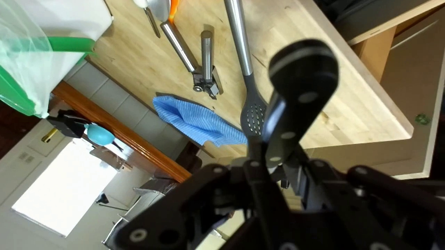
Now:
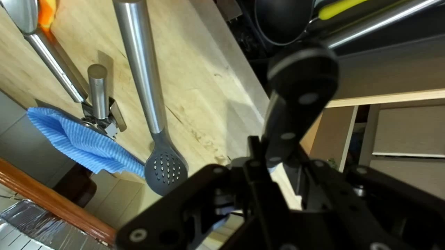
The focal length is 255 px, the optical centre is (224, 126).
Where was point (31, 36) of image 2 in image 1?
[164, 25]
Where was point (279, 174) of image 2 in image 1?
[350, 88]
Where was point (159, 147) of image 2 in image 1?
[250, 97]
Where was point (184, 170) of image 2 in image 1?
hidden
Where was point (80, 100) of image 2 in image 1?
[192, 69]
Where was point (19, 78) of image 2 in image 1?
[147, 76]
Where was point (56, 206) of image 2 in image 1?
[177, 173]
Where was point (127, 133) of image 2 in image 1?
[224, 97]
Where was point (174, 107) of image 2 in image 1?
[258, 53]
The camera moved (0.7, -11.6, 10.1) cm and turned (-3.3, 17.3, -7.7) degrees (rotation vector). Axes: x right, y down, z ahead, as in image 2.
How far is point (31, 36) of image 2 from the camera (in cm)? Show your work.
In image 1: (164, 25)
Lens distortion: small
Without the rotation = (164, 25) rotated by (3.3, -17.3, 7.7) degrees = (89, -20)
Shift in x = 89 − 31 = 58 px
Pixels from centre = 89 − 224 = -135 px
Depth = (focal length × move right − pixels from centre × move ahead) / shift = (255 × 0.7 − (-135) × 10.1) / 58 = (178.5 − (-1363.5)) / 58 = 1542 / 58 = 26.6 cm
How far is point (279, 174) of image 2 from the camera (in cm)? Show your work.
In image 1: (350, 88)
Lens distortion: small
Without the rotation = (350, 88) rotated by (3.3, -17.3, 7.7) degrees = (270, 88)
Shift in y = 88 − 174 = -86 px
Pixels from centre = 88 − 126 = -38 px
Depth = (focal length × move down − pixels from centre × move ahead) / shift = (255 × (-11.6) − (-38) × 10.1) / (-86) = (-2958 − (-383.8)) / (-86) = -2574.2 / (-86) = 29.9 cm
